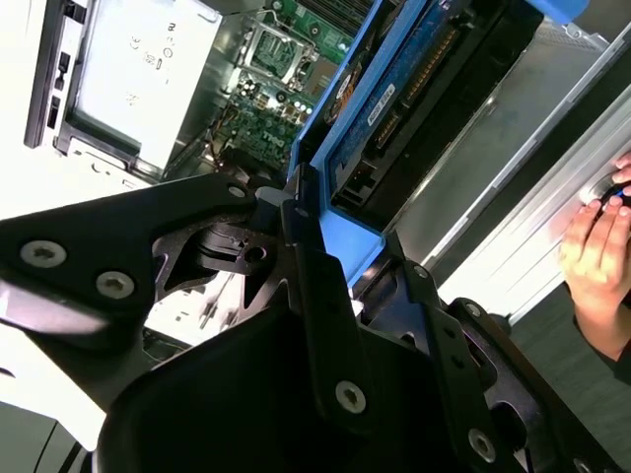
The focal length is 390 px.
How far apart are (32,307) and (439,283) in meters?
0.33

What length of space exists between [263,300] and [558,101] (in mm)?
281

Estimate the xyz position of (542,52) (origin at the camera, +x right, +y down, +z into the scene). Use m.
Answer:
(0.214, -0.170, 0.361)

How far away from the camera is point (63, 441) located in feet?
3.50

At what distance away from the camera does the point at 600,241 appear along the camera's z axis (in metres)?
0.46

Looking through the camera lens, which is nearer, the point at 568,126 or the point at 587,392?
the point at 568,126

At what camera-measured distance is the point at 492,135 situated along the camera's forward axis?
0.38 meters

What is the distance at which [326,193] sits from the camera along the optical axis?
0.461 ft

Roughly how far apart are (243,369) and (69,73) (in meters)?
0.29

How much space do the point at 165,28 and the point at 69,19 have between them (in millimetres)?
61

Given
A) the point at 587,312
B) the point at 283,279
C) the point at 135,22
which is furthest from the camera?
the point at 587,312

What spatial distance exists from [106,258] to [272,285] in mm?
41

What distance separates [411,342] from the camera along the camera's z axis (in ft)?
0.33

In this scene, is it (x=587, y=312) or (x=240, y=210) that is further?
(x=587, y=312)

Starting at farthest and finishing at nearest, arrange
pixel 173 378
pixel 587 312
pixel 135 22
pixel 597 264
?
pixel 587 312
pixel 597 264
pixel 135 22
pixel 173 378

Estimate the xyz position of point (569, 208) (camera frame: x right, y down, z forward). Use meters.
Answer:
(0.328, -0.034, 0.497)

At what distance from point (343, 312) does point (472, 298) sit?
0.55 m

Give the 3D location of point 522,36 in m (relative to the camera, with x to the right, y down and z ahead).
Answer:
(0.057, -0.055, 0.106)

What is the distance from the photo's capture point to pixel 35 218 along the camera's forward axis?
0.07 m

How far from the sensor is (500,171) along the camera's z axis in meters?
0.30

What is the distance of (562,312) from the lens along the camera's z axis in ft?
5.28

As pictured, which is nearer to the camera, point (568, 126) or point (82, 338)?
point (82, 338)

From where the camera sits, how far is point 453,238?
1.082ft
